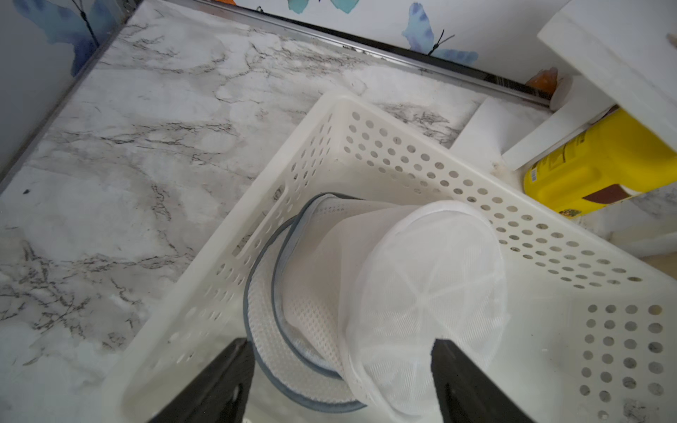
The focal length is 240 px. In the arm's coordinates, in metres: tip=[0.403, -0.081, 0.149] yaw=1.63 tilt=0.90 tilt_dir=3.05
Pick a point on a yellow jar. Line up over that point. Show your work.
Yellow jar: pixel (617, 162)
Going straight down, the gripper lands at: (314, 338)
Error right in the image ≈ 0.232 m
Error up in the image ≈ 0.123 m
Image right, in the arm's axes = (cos(yaw), sin(yaw)) = (cos(1.63), sin(1.63)) = (-0.059, 0.998)
Image up, in the arm's axes = (-sin(yaw), cos(yaw)) = (-0.998, -0.059)
Move = error right × image right + error up × image up = 0.232 × (-0.059, 0.998) + 0.123 × (-0.998, -0.059) = (-0.136, 0.224) m
Target = tip + move = (0.403, -0.081) + (-0.136, 0.224) = (0.267, 0.143) m
Distance to move = √((-0.136)² + 0.224²) = 0.262 m
Lined up already (within 0.02 m)? 0.262 ≥ 0.02, so no
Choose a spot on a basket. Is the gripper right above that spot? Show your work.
Basket: pixel (584, 365)
Going straight down, the gripper lands at: (314, 338)
Error right in the image ≈ 0.276 m
Error up in the image ≈ -0.026 m
Image right, in the arm's axes = (cos(yaw), sin(yaw)) = (cos(1.63), sin(1.63)) = (-0.059, 0.998)
Image up, in the arm's axes = (-sin(yaw), cos(yaw)) = (-0.998, -0.059)
Move = error right × image right + error up × image up = 0.276 × (-0.059, 0.998) + (-0.026) × (-0.998, -0.059) = (0.010, 0.277) m
Target = tip + move = (0.403, -0.081) + (0.010, 0.277) = (0.413, 0.196) m
Distance to move = √(0.010² + 0.277²) = 0.277 m
Lined up (within 0.02 m)? 0.277 ≥ 0.02, so no
